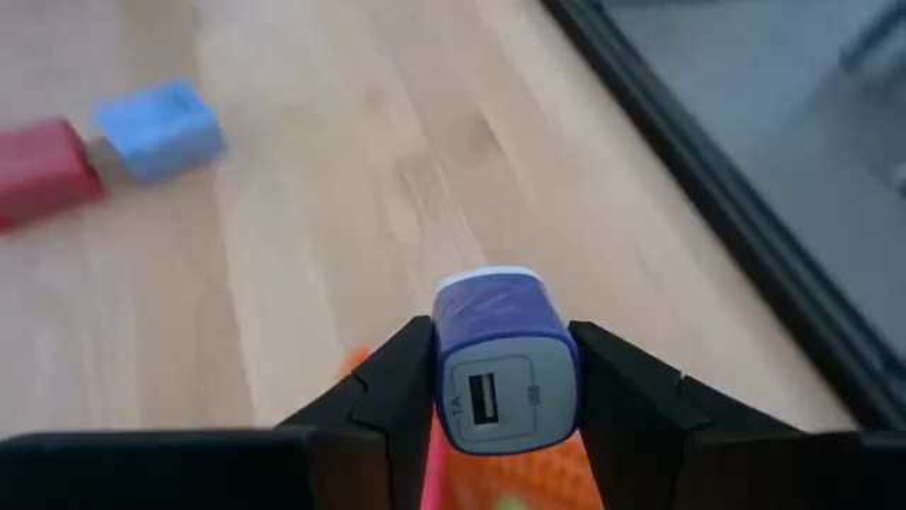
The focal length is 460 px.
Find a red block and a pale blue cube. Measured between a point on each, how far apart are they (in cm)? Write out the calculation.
Red block: at (48, 177), depth: about 23.7 cm
Pale blue cube: at (159, 126), depth: about 26.0 cm
Gap in the image plane: about 5.4 cm
Depth gap = 26.0 - 23.7 = 2.3 cm
Distance = sqrt(gap in the image plane^2 + depth gap^2) = sqrt(5.4^2 + 2.3^2) = 5.9 cm
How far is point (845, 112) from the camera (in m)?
1.991
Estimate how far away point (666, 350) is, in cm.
25.9
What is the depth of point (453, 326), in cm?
9.1
